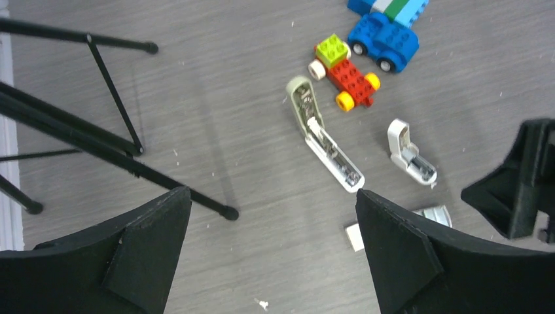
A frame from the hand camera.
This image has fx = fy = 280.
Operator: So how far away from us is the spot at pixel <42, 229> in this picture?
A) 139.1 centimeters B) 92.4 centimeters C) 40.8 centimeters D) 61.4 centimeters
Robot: C
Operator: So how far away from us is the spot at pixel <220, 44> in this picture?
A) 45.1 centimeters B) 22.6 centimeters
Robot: A
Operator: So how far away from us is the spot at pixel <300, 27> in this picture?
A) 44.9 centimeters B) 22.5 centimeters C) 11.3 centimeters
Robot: A
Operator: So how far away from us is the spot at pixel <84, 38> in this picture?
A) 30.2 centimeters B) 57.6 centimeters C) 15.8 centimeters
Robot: A
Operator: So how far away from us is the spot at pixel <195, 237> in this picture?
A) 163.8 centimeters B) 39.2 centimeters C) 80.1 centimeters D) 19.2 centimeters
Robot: B
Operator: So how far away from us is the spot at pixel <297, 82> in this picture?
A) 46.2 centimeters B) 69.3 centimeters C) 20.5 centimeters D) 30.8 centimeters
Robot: D
